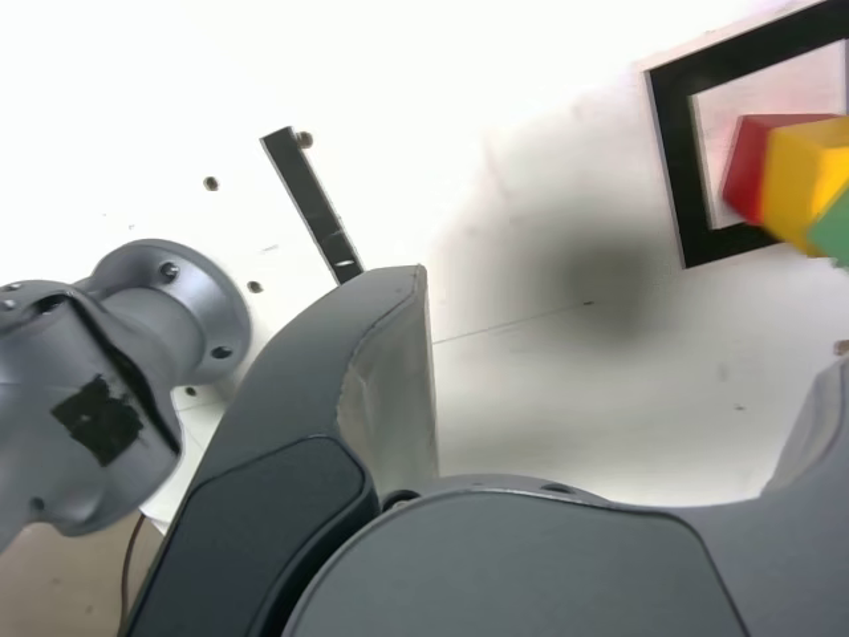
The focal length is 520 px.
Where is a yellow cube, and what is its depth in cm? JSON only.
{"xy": [805, 173], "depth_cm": 18.5}
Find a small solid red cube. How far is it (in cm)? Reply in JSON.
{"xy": [744, 173], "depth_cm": 23.5}
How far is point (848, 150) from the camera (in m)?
0.171
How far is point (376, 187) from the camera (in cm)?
28.2
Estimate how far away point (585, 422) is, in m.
0.344
